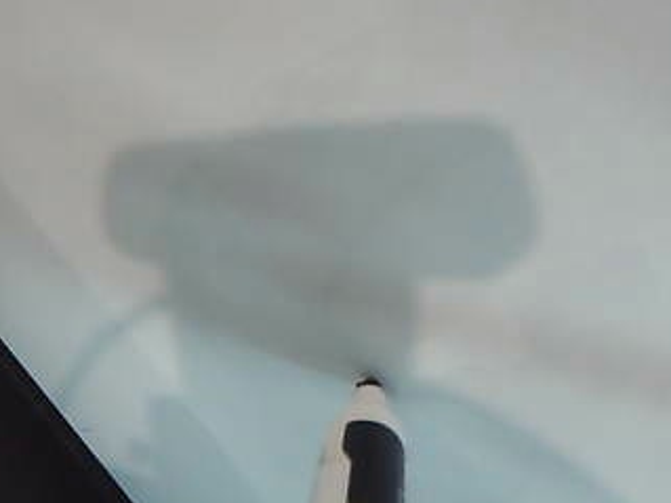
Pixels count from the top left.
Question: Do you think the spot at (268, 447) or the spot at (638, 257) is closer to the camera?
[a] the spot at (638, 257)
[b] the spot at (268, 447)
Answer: a

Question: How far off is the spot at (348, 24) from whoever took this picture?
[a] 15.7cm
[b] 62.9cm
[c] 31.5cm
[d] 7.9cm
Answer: a

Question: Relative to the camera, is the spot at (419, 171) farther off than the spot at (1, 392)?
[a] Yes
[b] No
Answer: b

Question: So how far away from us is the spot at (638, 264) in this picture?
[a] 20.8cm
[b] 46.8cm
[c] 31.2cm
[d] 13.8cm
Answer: d

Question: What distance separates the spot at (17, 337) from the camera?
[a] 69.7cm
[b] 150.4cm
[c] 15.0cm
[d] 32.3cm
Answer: d

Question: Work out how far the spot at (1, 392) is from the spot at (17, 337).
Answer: 2.1cm

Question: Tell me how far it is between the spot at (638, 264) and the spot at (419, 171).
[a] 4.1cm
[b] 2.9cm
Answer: a

